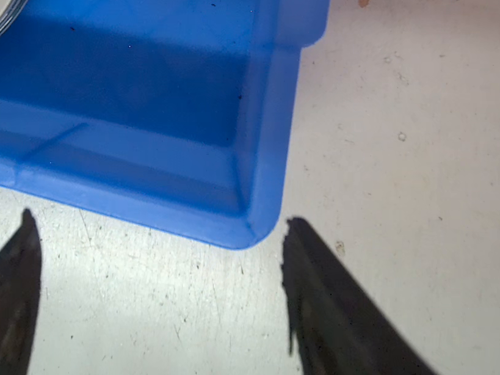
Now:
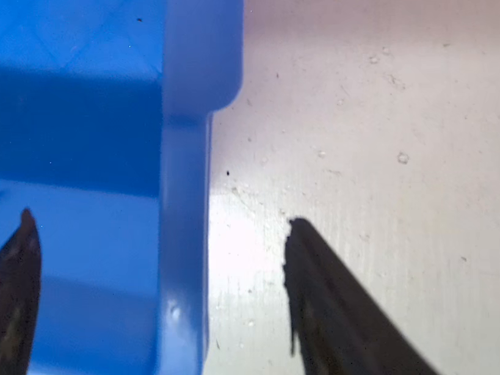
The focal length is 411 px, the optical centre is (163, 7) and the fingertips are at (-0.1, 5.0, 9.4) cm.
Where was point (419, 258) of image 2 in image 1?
[407, 214]
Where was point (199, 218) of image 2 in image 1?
[288, 118]
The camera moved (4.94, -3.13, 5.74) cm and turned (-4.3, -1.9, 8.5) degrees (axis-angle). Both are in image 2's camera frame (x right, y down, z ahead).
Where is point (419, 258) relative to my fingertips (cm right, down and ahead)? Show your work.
In image 1: (407, 214)
Lens distortion: small
With the camera's turn undone = (407, 214) rotated by (4.3, 1.9, -8.5) degrees = (443, 142)
Parallax in y = 142 - 258 = -116 px
Pixels from centre = 142 - 7 = 135 px
Depth = (focal length * move down - pixels from centre * move ahead) / parallax = (411 * (-3.13) - 135 * 5.74) / (-116) = (-1286.43 - 774.9) / (-116) = -2061.33 / (-116) = 17.8 cm
Right of the camera ≈ 11.2 cm
Down from the camera ≈ 10.2 cm
Offset = (right, down, depth) - fingertips = (11.2, 10.2, 17.8) - (-0.1, 5.0, 9.4) = (11.3, 5.2, 8.4) cm
Would closing now pinch that exact spot? no
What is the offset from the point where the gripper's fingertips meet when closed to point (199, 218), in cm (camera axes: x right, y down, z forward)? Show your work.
In image 1: (288, 118)
Lens distortion: small
With the camera's turn undone = (288, 118) rotated by (4.3, 1.9, -8.5) degrees = (314, 66)
Parallax in y = 66 - 218 = -152 px
Pixels from centre = 66 - 7 = 59 px
Depth = (focal length * move down - pixels from centre * move ahead) / parallax = (411 * (-3.13) - 59 * 5.74) / (-152) = (-1286.43 - 338.66) / (-152) = -1625.09 / (-152) = 10.7 cm
Right of the camera ≈ 0.9 cm
Down from the camera ≈ 5.1 cm
Offset = (right, down, depth) - fingertips = (0.9, 5.1, 10.7) - (-0.1, 5.0, 9.4) = (1.0, 0.1, 1.3) cm
Would closing now pinch that exact spot? maybe
